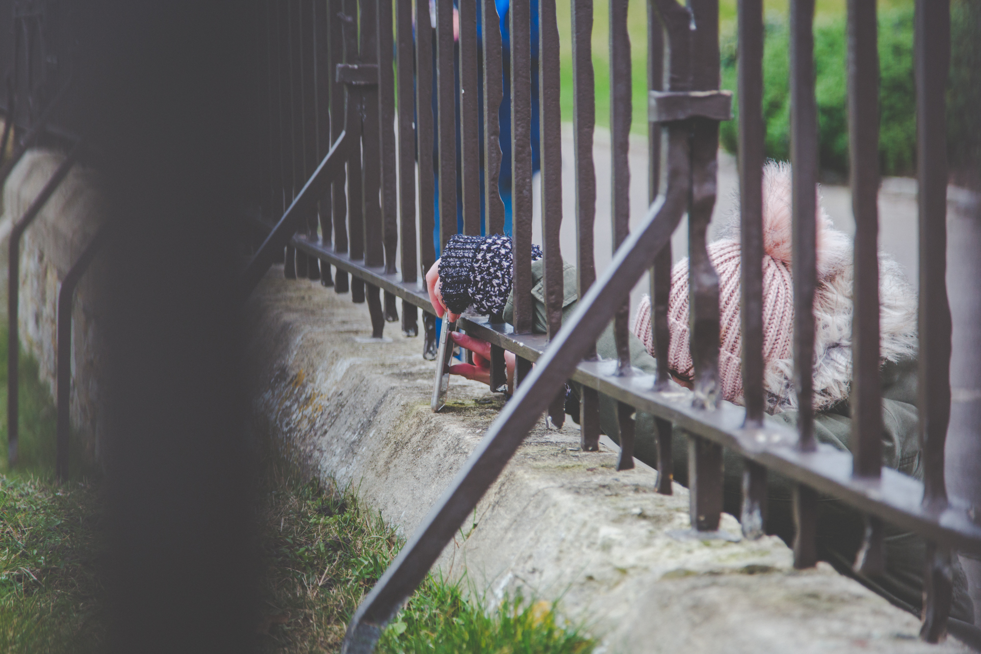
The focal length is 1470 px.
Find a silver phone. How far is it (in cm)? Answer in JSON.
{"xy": [442, 366], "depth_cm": 165.9}
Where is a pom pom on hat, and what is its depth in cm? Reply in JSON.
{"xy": [785, 224], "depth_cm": 150.6}
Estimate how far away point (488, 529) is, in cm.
143.2
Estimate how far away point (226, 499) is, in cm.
95.3
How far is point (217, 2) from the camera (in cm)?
89.9
